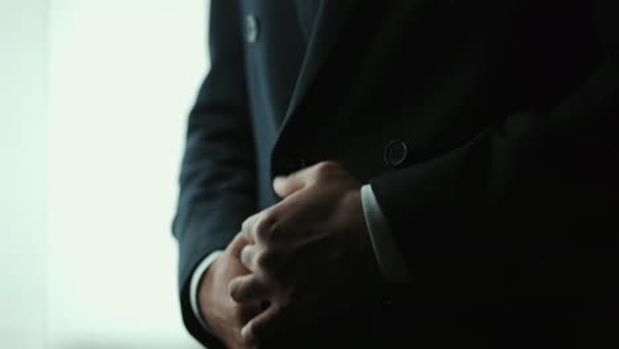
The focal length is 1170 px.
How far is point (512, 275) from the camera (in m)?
0.924
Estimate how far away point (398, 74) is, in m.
0.976
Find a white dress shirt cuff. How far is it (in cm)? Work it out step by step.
Location: (382, 239)
Opposite edges: (363, 187), (400, 282)
Span in pixels = √((400 - 363)² + (282 - 187)²) = 102 px
Physical span ≈ 7.8 cm
Distance = focal length × physical span / span in pixels = 1170 × 7.8 / 102 = 89.5 cm
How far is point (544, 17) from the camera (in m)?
0.940
